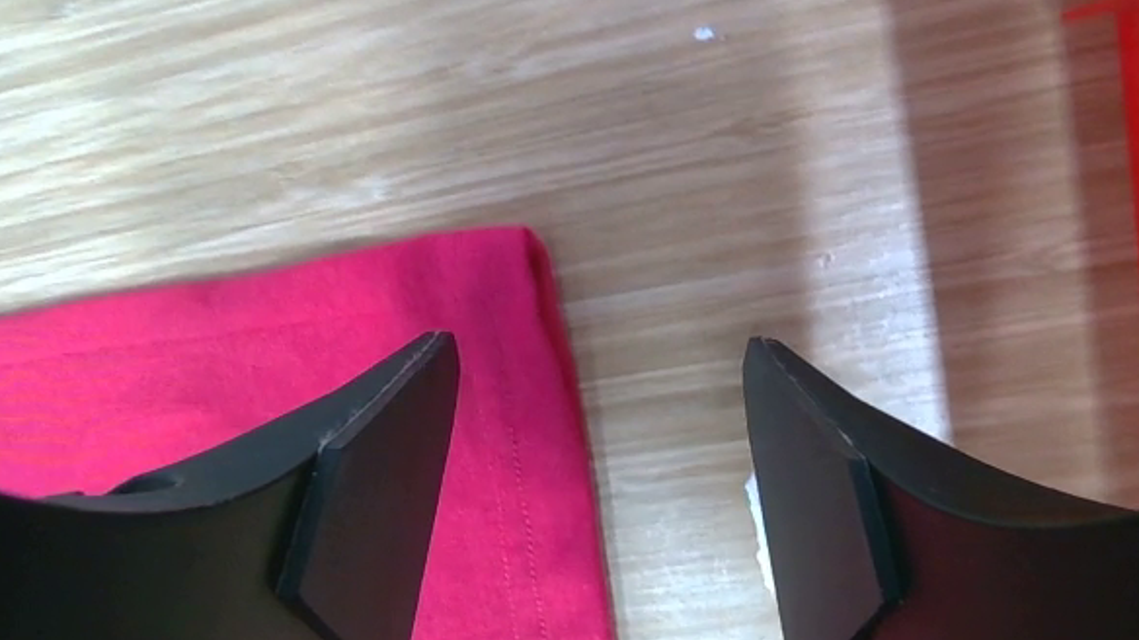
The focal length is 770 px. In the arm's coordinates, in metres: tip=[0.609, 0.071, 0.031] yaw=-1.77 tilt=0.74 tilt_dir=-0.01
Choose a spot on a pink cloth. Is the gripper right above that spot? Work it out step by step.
Pink cloth: pixel (106, 389)
Spot straight below the gripper: (603, 341)
Error right in the image ≈ -0.118 m
Error up in the image ≈ -0.018 m
Image right, in the arm's axes = (cos(yaw), sin(yaw)) = (cos(-1.77), sin(-1.77)) = (-0.198, -0.980)
Image up, in the arm's axes = (-sin(yaw), cos(yaw)) = (0.980, -0.198)
Move = error right × image right + error up × image up = -0.118 × (-0.198, -0.980) + (-0.018) × (0.980, -0.198) = (0.006, 0.119) m
Target = tip + move = (0.609, 0.071) + (0.006, 0.119) = (0.615, 0.190) m
Length of the move = √(0.006² + 0.119²) = 0.119 m
Lined up (within 0.02 m)? 0.119 ≥ 0.02, so no
